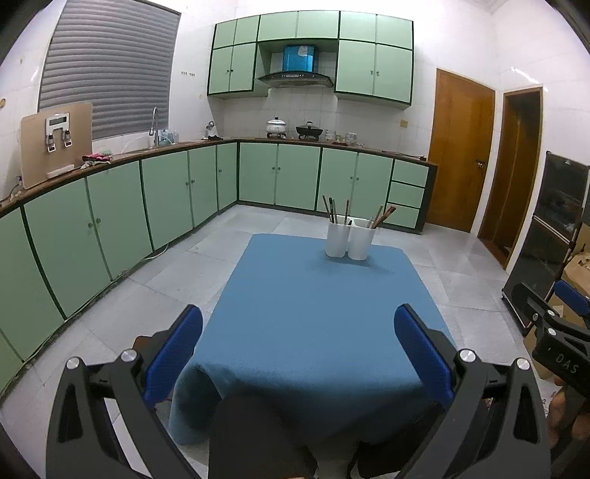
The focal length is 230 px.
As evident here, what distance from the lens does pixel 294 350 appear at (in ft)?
1.400

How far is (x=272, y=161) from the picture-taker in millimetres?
2421

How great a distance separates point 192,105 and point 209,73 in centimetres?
53.7

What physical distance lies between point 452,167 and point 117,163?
3.325m

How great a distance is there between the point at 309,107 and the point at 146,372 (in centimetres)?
299.7

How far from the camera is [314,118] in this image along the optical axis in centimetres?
258.7

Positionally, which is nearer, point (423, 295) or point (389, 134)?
point (423, 295)

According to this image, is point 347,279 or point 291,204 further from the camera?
point 291,204

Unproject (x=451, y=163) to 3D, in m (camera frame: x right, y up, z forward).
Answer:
(1.944, 0.964, 2.316)

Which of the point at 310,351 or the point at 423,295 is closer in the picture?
the point at 310,351

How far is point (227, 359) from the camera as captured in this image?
390 millimetres

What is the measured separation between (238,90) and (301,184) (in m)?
1.368

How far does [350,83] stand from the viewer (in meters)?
1.928

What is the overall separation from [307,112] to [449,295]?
2.492 metres

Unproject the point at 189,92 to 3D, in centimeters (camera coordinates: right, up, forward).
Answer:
(-119.5, 167.2, 206.1)

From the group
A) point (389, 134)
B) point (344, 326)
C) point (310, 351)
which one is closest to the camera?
point (310, 351)

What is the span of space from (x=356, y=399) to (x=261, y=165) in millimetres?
2442

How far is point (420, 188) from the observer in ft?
6.861

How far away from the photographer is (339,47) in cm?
176.9

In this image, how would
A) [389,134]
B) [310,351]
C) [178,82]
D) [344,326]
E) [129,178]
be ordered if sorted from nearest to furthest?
[310,351], [344,326], [129,178], [178,82], [389,134]

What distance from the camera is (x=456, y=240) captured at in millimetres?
2288

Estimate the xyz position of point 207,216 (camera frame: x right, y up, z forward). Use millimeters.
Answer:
(-850, 221, 2150)

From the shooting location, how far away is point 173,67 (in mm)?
1680
